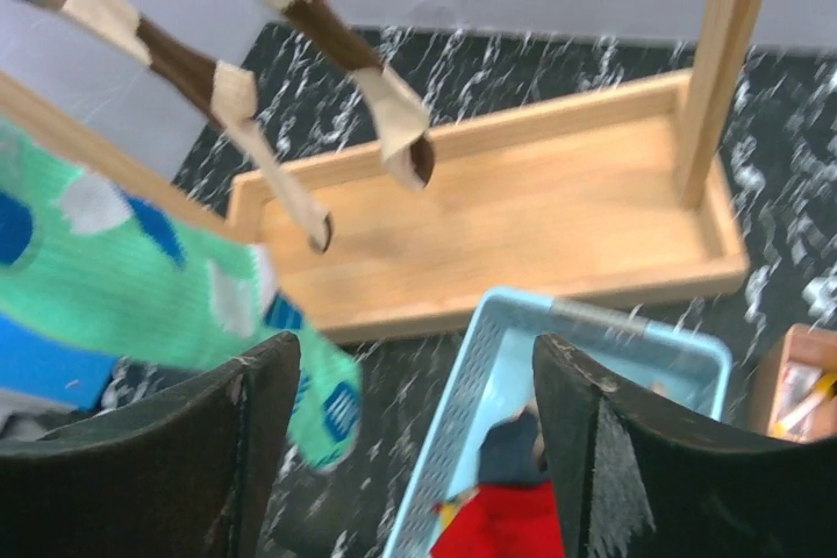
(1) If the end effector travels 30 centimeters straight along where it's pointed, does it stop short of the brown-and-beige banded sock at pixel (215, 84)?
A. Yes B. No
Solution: B.
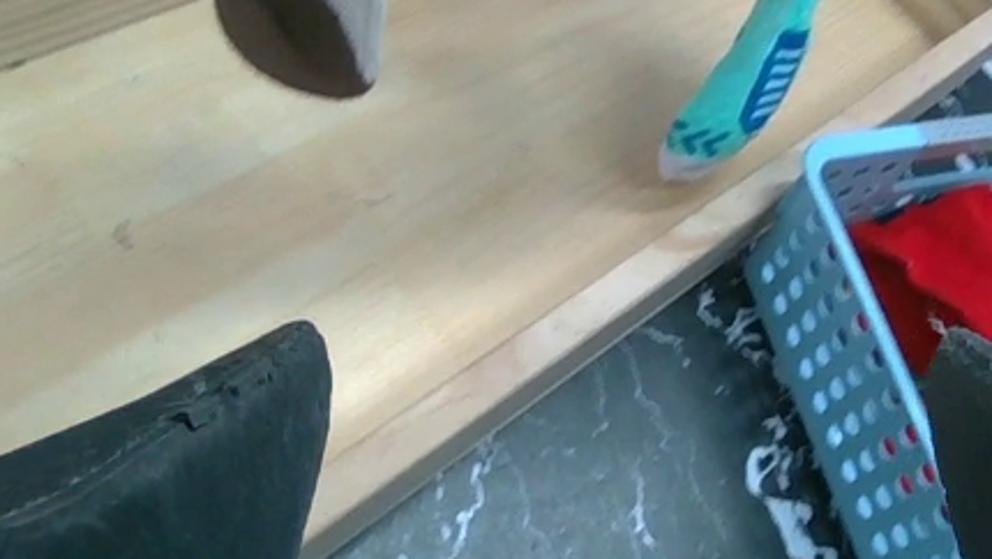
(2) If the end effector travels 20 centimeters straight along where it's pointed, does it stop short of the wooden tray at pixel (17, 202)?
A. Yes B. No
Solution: B.
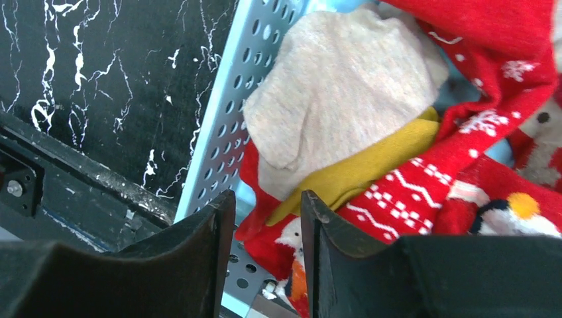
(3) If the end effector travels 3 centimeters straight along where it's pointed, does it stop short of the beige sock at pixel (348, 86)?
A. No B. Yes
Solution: B.
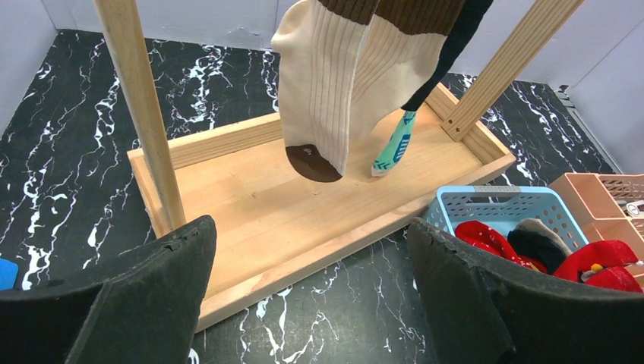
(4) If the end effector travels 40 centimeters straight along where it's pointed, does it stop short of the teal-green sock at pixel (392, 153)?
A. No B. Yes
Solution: A.
